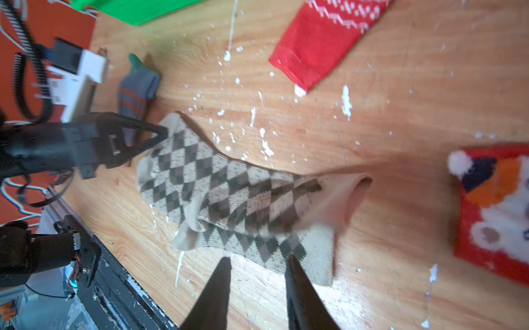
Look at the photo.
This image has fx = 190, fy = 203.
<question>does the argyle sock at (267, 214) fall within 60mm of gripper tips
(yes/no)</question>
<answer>No.</answer>
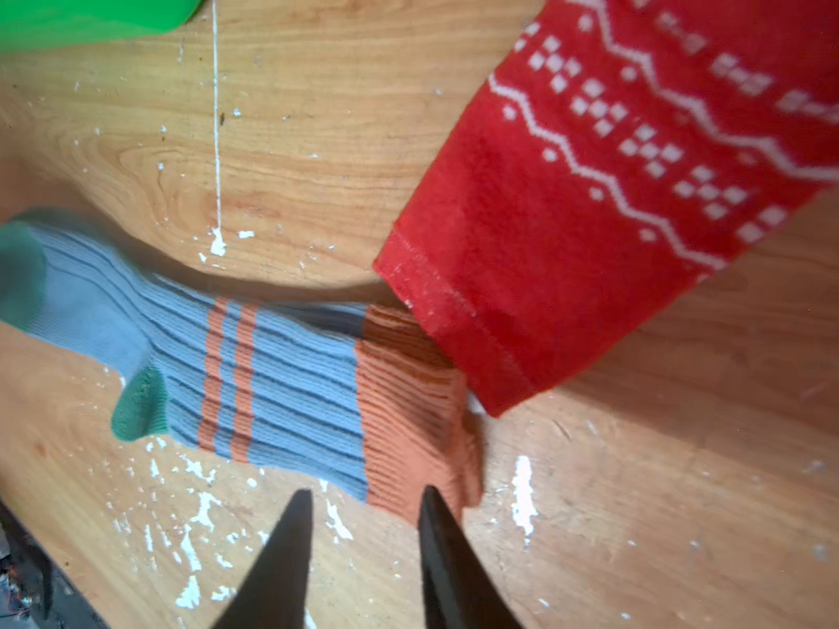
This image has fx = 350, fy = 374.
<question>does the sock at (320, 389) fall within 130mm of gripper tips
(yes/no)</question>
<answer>Yes.</answer>
